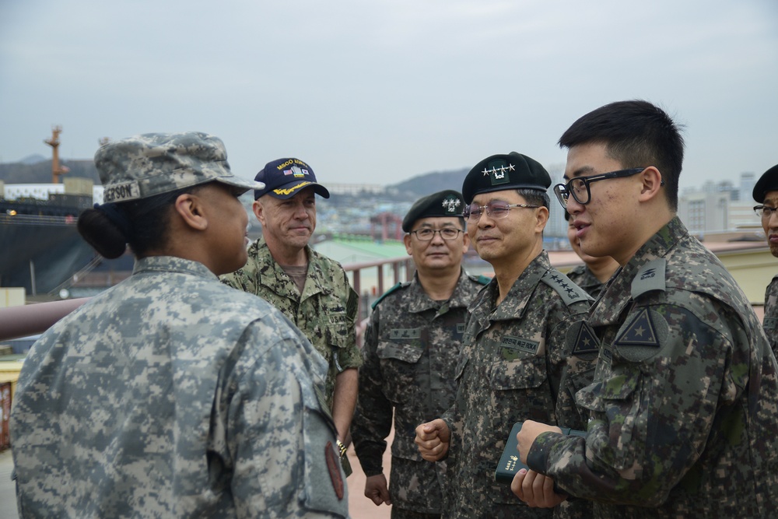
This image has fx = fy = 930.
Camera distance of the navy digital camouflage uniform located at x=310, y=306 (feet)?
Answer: 7.5
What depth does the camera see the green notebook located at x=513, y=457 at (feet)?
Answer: 5.3
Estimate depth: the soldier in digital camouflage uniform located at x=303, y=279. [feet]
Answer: 7.7
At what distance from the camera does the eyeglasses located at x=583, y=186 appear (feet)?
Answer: 5.1
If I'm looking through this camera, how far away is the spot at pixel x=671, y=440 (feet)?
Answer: 4.4
